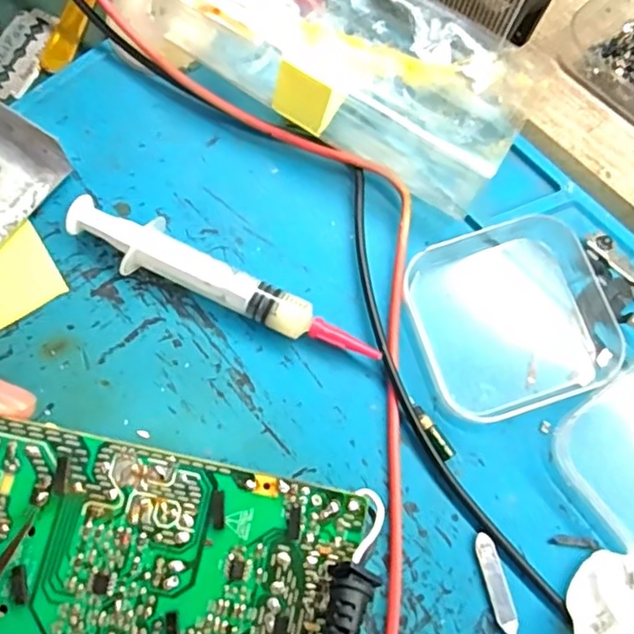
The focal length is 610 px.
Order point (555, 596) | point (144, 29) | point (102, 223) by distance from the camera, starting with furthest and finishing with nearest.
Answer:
point (144, 29) → point (102, 223) → point (555, 596)

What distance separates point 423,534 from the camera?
0.658ft

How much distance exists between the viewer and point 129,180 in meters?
0.233

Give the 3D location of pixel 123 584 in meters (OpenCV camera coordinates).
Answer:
(-0.054, 0.074, 0.171)

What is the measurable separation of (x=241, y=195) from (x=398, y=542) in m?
0.136

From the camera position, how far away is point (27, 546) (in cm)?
17.2

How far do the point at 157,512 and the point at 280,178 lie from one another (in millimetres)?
129

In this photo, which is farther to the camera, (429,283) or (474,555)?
(429,283)

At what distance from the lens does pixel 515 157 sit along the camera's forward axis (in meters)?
0.235

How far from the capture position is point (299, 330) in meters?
0.211

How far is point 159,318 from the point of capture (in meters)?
0.219

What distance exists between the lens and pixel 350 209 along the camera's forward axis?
0.761 ft

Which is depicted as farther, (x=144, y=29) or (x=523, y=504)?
(x=144, y=29)

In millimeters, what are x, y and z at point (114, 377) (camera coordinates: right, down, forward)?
(-70, 21, 212)

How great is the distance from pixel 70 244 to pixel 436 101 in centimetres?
14.0

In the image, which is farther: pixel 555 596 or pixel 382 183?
pixel 382 183

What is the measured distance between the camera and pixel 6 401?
18.2 cm

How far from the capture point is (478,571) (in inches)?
7.76

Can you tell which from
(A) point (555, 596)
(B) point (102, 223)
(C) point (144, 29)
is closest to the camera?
(A) point (555, 596)

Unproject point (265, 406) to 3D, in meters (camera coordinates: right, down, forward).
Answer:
(-0.018, 0.031, 0.211)

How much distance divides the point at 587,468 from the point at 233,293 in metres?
0.134

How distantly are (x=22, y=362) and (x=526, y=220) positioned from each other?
7.34 inches

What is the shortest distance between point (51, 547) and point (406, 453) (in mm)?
112
